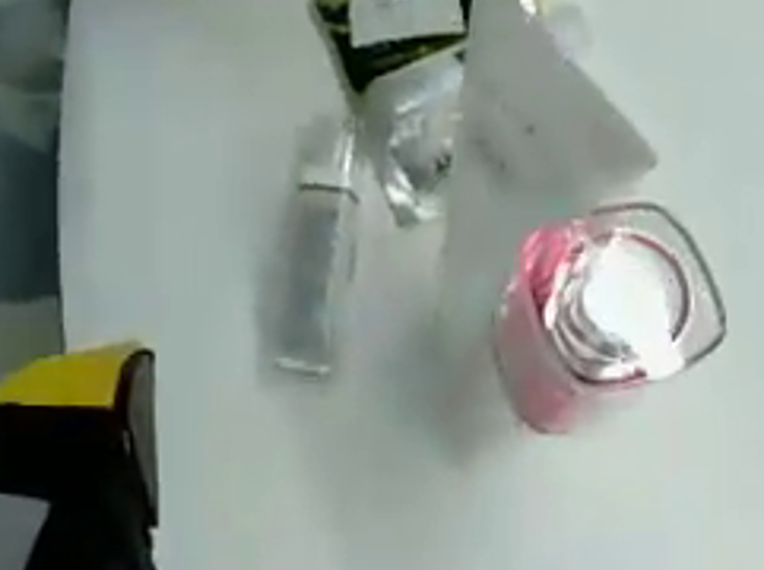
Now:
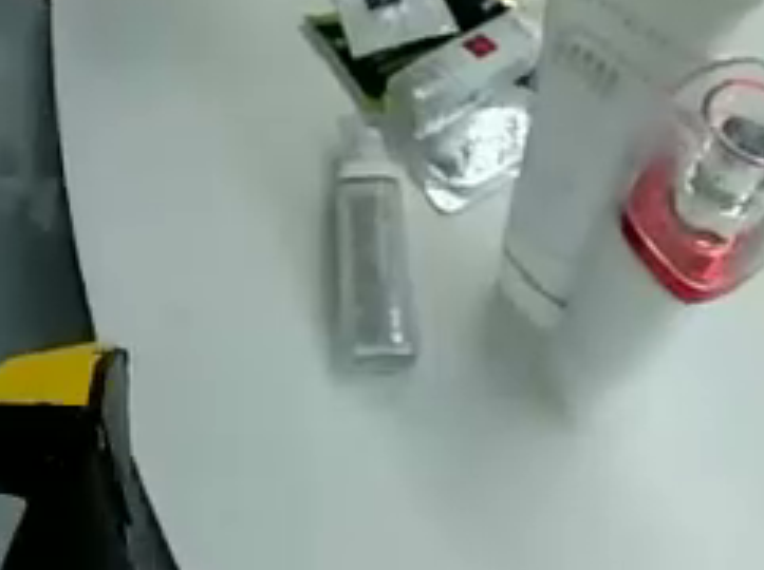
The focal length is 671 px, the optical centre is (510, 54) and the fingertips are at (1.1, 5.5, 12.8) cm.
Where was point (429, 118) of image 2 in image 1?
[405, 128]
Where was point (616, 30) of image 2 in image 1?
[518, 135]
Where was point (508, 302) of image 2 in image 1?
[440, 332]
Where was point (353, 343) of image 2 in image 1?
[278, 353]
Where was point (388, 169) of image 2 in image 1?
[350, 178]
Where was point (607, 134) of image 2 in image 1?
[506, 227]
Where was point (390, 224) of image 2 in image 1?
[336, 238]
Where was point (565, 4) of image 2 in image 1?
[478, 101]
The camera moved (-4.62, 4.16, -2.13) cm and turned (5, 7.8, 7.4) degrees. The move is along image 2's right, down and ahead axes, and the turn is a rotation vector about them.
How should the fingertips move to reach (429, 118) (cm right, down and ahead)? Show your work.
In image 1: (405, 128)
Lens distortion: small
Corrected for the turn = (405, 128) rotated by (-5, -7.8, -7.4) degrees = (322, 211)
Shift in x = 322 - 429 = -107 px
Pixels from centre = 322 - 510 = -188 px
Depth = (focal length * move right - pixels from centre * move ahead) / shift = (671 * (-4.62) - (-188) * (-2.13)) / (-107) = (-3100.02 - 400.44) / (-107) = -3500.46 / (-107) = 32.7 cm
Right of the camera = (x - centre x) * depth / focal length = (429 - 510) * 32.7 / 671 = -3.9 cm
Down from the camera = (y - centre y) * depth / focal length = (118 - 54) * 32.7 / 671 = 3.1 cm
Offset = (right, down, depth) - fingertips = (-3.9, 3.1, 32.7) - (1.1, 5.5, 12.8) = (-5.0, -2.4, 19.9) cm
Would the fingertips close on that exact spot? no
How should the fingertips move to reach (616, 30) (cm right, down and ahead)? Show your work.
In image 1: (518, 135)
Lens distortion: small
Corrected for the turn = (518, 135) rotated by (-5, -7.8, -7.4) degrees = (440, 200)
Shift in x = 440 - 616 = -176 px
Pixels from centre = 440 - 510 = -70 px
Depth = (focal length * move right - pixels from centre * move ahead) / shift = (671 * (-4.62) - (-70) * (-2.13)) / (-176) = (-3100.02 - 149.1) / (-176) = -3249.12 / (-176) = 18.5 cm
Right of the camera = (x - centre x) * depth / focal length = (616 - 510) * 18.5 / 671 = 2.9 cm
Down from the camera = (y - centre y) * depth / focal length = (30 - 54) * 18.5 / 671 = -0.7 cm
Offset = (right, down, depth) - fingertips = (2.9, -0.7, 18.5) - (1.1, 5.5, 12.8) = (1.8, -6.2, 5.7) cm
Would the fingertips close on that exact spot? no
